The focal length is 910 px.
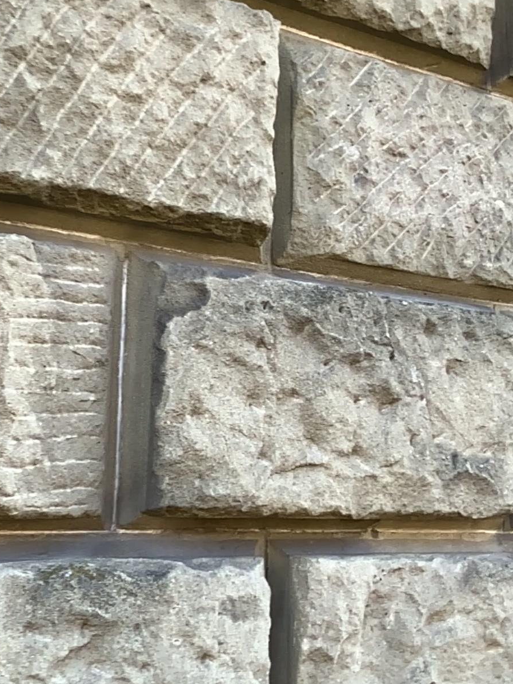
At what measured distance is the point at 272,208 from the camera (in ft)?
5.63

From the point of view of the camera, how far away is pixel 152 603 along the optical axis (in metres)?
1.41

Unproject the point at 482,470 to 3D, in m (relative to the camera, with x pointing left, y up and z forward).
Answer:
(-0.45, -0.26, 1.83)

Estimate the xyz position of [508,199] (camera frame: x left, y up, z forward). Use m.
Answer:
(-0.57, 0.32, 2.05)

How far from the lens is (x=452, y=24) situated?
6.62 feet

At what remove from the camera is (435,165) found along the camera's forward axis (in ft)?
6.39

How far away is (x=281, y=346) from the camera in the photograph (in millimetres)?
1600

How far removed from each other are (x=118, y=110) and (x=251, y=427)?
0.58 m

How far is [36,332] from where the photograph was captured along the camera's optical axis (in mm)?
1410

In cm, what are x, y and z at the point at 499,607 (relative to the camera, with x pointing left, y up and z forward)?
(-47, -51, 178)

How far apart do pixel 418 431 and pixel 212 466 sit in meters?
0.45

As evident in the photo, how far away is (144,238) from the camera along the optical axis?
1613 mm

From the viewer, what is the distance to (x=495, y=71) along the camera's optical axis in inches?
84.0

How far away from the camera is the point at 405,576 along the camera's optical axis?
1.70 meters

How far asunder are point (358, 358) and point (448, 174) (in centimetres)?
53
